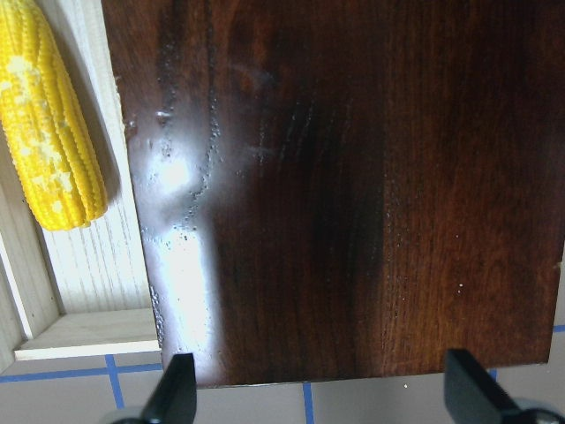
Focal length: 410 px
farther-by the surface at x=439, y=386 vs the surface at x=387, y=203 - 27.3 cm
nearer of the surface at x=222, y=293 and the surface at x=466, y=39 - The surface at x=466, y=39
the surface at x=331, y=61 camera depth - 21.7 cm
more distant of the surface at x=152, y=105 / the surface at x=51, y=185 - The surface at x=51, y=185
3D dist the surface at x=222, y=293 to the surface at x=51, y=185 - 15.3 cm
